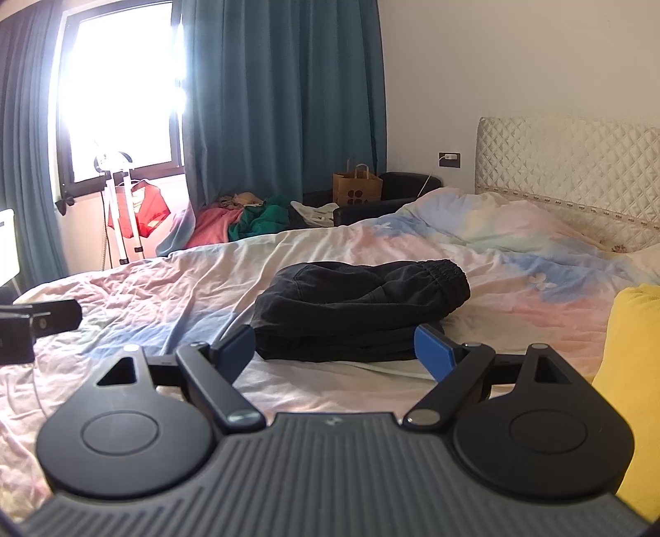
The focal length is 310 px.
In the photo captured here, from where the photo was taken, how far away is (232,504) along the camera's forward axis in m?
0.033

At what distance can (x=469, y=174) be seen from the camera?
4.757 feet

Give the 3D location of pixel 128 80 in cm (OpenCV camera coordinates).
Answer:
(-137.9, -116.3, 143.7)

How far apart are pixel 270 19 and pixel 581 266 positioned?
2.075m

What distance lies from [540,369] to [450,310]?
341 millimetres

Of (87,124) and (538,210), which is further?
(87,124)

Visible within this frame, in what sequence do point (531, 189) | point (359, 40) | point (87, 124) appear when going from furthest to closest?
point (359, 40) → point (87, 124) → point (531, 189)

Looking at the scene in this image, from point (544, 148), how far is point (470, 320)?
85.5cm

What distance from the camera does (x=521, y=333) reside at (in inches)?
16.62

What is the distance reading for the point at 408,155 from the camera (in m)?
1.909

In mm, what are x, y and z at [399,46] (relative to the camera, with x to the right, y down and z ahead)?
(416, -1384, 1657)

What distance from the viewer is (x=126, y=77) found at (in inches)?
56.08

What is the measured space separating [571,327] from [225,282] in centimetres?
71.3

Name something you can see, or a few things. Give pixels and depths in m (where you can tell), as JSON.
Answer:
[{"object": "bed", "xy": [173, 273], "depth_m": 0.705}, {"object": "yellow garment", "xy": [635, 372]}, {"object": "black trousers", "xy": [359, 314], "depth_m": 0.387}]

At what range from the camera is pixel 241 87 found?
1588mm

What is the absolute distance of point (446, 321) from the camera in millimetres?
488

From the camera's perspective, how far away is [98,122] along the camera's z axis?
1427 mm

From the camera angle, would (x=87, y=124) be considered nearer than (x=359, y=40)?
Yes
